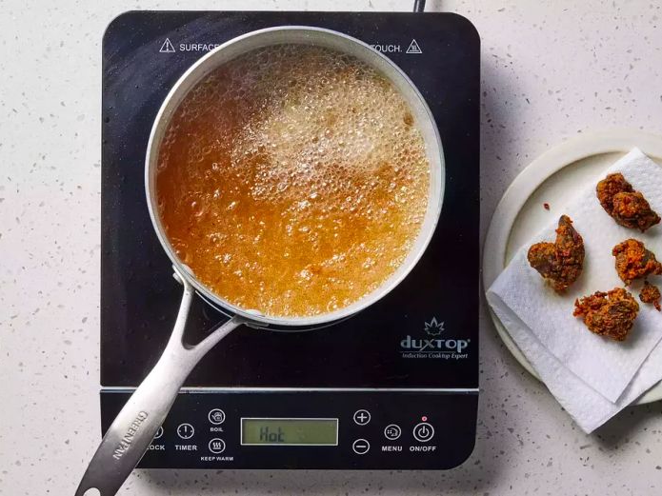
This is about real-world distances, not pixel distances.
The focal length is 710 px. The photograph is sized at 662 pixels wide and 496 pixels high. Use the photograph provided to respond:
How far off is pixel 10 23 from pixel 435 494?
0.75 m

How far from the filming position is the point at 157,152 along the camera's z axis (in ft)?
2.28

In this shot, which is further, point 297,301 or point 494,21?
point 494,21

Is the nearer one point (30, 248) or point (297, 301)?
point (297, 301)

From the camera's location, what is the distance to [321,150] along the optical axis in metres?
0.73

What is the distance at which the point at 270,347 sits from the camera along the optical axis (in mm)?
794

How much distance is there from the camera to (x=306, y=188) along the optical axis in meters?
0.72

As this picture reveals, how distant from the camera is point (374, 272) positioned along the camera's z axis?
717 mm

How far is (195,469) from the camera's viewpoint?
0.84m

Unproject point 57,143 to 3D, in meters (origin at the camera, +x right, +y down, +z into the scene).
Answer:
(-0.32, -0.12, 0.85)

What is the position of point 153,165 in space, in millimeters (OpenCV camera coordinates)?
(-170, -80, 687)

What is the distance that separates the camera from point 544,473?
0.85 meters

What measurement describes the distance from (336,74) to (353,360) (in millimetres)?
310

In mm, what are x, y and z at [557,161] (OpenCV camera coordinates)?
(259, -99, 816)

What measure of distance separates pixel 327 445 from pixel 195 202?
0.31 metres

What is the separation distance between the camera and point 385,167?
0.73 metres

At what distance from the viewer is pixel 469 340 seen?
798mm

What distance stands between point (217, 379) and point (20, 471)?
28 centimetres

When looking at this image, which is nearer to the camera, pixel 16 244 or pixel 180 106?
pixel 180 106

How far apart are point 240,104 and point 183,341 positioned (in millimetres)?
245

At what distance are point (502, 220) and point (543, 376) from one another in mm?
183
